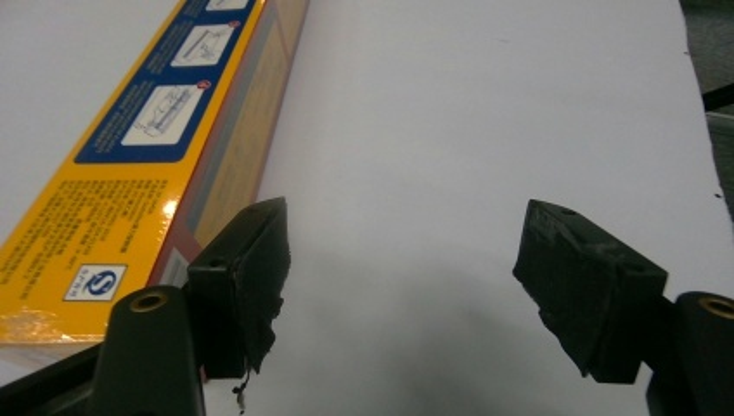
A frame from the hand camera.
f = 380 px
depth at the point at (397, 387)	14.1 cm.
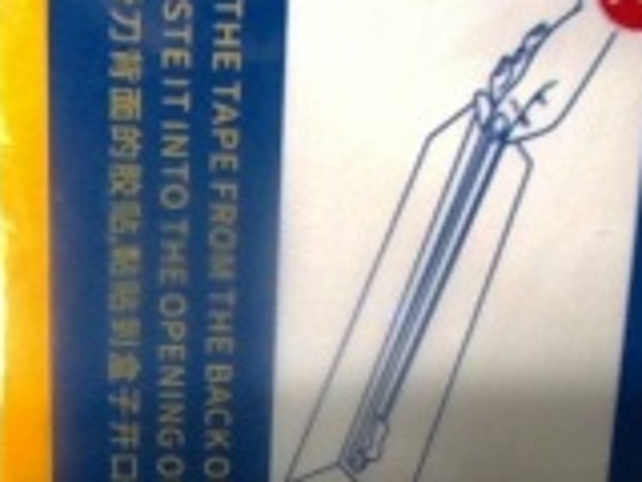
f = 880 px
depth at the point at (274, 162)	6.6 cm.
